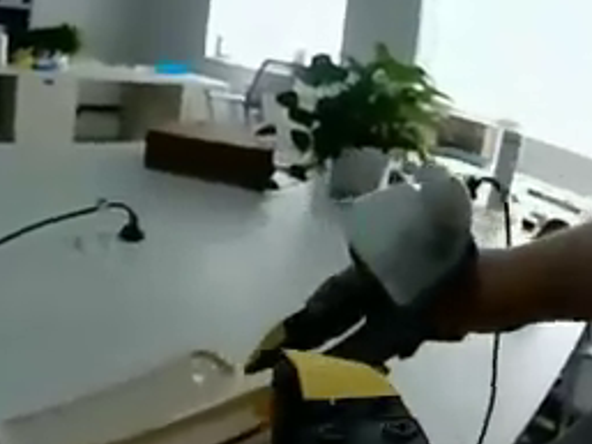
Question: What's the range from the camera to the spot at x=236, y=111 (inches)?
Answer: 136.1 inches.

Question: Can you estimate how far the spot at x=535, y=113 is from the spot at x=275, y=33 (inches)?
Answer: 93.7 inches.

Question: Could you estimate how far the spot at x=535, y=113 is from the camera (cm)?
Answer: 247.3 centimetres.

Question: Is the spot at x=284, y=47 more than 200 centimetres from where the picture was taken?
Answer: Yes.

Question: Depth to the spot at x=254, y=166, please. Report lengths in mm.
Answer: 1100 millimetres.

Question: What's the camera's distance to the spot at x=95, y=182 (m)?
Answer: 0.932 metres.

